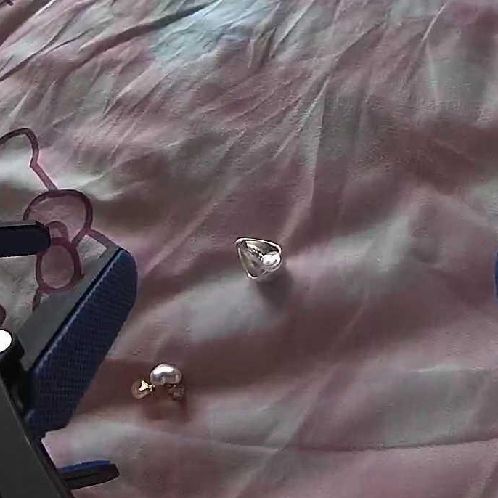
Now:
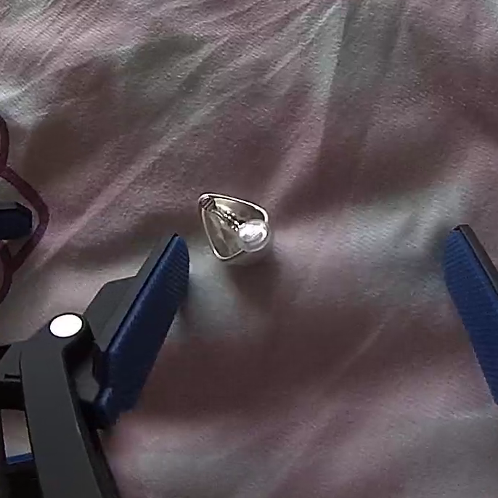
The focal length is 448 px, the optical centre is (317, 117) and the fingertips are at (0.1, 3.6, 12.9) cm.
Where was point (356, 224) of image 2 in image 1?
[340, 248]
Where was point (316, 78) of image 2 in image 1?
[306, 155]
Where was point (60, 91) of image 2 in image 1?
[130, 176]
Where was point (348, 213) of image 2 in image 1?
[334, 242]
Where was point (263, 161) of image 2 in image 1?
[276, 213]
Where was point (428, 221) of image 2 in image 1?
[388, 242]
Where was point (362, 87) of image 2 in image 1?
[338, 157]
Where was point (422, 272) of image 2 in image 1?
[386, 276]
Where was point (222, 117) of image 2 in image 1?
[246, 187]
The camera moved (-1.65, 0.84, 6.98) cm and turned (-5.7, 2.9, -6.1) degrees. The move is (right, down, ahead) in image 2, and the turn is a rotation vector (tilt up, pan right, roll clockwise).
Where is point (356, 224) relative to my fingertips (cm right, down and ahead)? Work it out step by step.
Same point in image 1: (340, 248)
Lens distortion: small
Without the rotation = (340, 248) rotated by (5.7, -2.9, 6.1) degrees = (306, 201)
Parallax in x = 306 − 356 = -50 px
Pixels from centre = 306 − 317 = -11 px
Depth = (focal length × move right − pixels from centre × move ahead) / parallax = (448 × (-1.65) − (-11) × 6.98) / (-50) = (-739.2 − (-76.78)) / (-50) = -662.42 / (-50) = 13.2 cm
Right of the camera = (x − centre x) × depth / focal length = (356 − 317) × 13.2 / 448 = 1.1 cm
Down from the camera = (y − centre y) × depth / focal length = (224 − 117) × 13.2 / 448 = 3.2 cm
Offset = (right, down, depth) − fingertips = (1.1, 3.2, 13.2) − (0.1, 3.6, 12.9) = (1.0, -0.4, 0.3) cm
Would the fingertips close on that exact spot? yes
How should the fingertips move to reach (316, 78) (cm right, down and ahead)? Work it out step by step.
Same point in image 1: (306, 155)
Lens distortion: small
Without the rotation = (306, 155) rotated by (5.7, -2.9, 6.1) degrees = (282, 108)
Parallax in x = 282 − 316 = -34 px
Pixels from centre = 282 − 317 = -35 px
Depth = (focal length × move right − pixels from centre × move ahead) / parallax = (448 × (-1.65) − (-35) × 6.98) / (-34) = (-739.2 − (-244.3)) / (-34) = -494.9 / (-34) = 14.6 cm
Right of the camera = (x − centre x) × depth / focal length = (316 − 317) × 14.6 / 448 = 0.0 cm
Down from the camera = (y − centre y) × depth / focal length = (78 − 117) × 14.6 / 448 = -1.3 cm
Offset = (right, down, depth) − fingertips = (0.0, -1.3, 14.6) − (0.1, 3.6, 12.9) = (-0.1, -4.9, 1.7) cm
Would the fingertips close on that exact spot? no
